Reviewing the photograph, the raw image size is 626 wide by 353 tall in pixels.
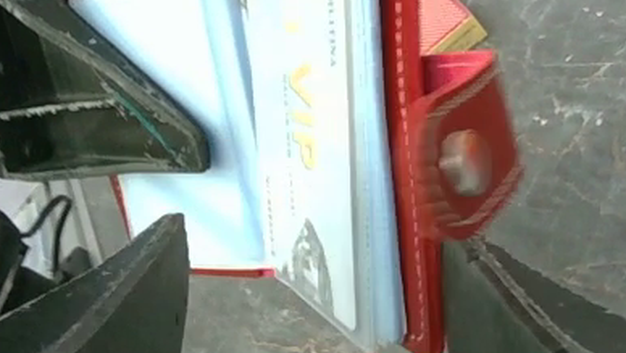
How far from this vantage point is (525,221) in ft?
1.124

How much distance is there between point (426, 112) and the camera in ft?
0.448

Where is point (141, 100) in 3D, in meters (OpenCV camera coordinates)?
(-0.052, -0.023, 0.213)

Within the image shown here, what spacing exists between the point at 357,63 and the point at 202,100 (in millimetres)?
81

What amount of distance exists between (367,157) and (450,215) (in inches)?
0.82

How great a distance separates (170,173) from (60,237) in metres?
0.528

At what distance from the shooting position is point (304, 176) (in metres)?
0.173

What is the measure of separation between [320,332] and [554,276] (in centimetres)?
13.7

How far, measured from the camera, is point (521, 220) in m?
0.344

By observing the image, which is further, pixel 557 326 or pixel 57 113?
pixel 57 113

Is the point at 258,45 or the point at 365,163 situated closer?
the point at 365,163

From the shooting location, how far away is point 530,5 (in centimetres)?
43.0

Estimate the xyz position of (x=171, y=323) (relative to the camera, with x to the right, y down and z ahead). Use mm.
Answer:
(-25, 26, 127)

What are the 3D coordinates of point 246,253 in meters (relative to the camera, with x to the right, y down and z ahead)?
(-0.021, 0.024, 0.219)

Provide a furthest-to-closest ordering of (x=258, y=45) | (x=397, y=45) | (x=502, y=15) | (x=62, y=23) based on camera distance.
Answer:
(x=502, y=15)
(x=62, y=23)
(x=258, y=45)
(x=397, y=45)

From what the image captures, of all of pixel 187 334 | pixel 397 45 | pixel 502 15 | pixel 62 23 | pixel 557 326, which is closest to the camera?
pixel 557 326

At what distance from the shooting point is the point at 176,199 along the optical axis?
229 millimetres

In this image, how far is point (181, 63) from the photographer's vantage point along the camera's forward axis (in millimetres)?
211

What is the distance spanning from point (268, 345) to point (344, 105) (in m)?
0.292

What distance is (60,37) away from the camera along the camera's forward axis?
0.215m

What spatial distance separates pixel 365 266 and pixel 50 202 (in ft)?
2.189

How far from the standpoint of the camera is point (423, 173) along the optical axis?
5.42 inches
